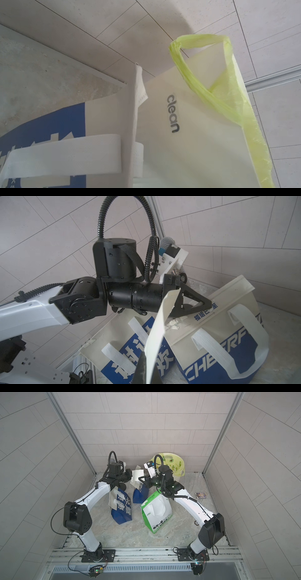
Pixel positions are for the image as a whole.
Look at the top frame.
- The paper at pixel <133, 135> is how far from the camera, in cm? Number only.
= 10.0
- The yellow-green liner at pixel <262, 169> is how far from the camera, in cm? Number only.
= 34.0
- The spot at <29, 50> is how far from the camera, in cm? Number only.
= 30.7
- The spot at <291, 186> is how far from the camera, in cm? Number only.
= 58.7
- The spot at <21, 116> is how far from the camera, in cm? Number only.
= 25.8
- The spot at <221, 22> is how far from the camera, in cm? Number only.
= 39.9
